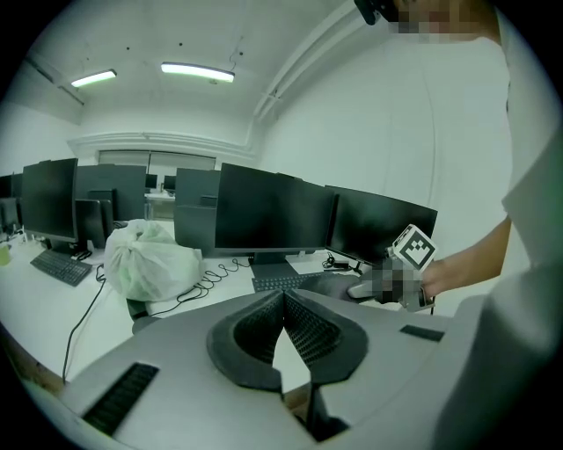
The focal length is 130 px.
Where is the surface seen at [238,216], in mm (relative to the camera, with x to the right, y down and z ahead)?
(-160, -29, 471)

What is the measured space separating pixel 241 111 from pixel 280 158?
182.6 centimetres

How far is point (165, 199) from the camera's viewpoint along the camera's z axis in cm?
241.6

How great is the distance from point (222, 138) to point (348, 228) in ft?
10.358

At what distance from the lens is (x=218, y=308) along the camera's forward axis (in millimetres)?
71

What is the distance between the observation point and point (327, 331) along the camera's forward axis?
0.197 feet

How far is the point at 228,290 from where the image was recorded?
1.429ft

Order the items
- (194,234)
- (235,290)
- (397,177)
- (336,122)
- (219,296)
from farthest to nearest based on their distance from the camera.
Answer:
(336,122), (397,177), (194,234), (235,290), (219,296)

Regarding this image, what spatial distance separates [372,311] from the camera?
62 millimetres

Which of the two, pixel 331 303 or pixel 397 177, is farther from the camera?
pixel 397 177

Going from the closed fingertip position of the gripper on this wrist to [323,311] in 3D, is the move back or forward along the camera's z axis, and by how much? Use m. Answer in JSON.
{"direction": "back", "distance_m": 0.040}

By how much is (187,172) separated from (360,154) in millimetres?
1164

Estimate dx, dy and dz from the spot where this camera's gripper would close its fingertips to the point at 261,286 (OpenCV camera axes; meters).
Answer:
(-0.085, 0.176, 0.354)

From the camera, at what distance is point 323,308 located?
74 mm

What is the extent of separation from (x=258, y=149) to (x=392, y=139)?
305.8 centimetres

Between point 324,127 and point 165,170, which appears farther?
point 165,170

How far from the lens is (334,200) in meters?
0.740

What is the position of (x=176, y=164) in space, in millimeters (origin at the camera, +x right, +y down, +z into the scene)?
(-2579, -1460, 2559)

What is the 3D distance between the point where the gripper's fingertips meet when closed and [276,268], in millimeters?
551

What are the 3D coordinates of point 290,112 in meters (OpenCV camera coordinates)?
(0.143, -1.936, 1.891)

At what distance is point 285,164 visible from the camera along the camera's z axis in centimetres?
191.5

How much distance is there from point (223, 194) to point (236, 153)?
3.144 m

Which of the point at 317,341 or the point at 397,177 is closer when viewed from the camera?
the point at 317,341

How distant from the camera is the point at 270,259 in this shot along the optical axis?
0.658 metres

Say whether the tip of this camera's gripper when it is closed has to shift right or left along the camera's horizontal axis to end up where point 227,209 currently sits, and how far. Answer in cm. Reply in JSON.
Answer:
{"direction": "left", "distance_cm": 20.3}

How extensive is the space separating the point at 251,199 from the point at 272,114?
124.25 inches

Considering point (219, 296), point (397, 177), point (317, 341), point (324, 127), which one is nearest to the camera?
point (317, 341)
